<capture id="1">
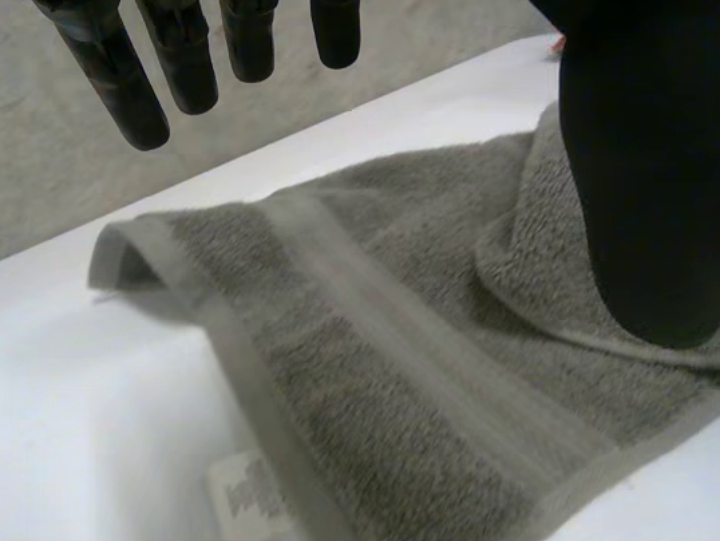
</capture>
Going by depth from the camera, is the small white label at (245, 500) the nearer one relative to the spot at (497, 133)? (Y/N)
Y.
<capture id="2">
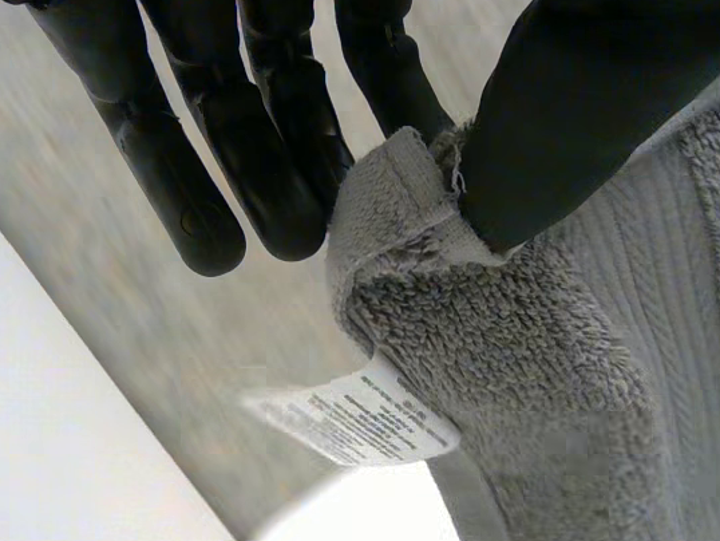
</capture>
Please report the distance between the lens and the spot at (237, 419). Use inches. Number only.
27.9
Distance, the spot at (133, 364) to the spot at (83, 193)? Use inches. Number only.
9.0
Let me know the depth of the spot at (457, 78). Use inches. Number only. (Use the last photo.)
27.4
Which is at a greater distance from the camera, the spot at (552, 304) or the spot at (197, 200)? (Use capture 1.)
spot at (197, 200)
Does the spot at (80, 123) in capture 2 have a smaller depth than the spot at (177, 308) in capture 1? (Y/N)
N.
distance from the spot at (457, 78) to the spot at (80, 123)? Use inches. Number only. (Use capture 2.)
19.0
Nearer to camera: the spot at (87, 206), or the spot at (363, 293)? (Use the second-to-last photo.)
spot at (363, 293)
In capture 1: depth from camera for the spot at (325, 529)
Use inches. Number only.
7.6
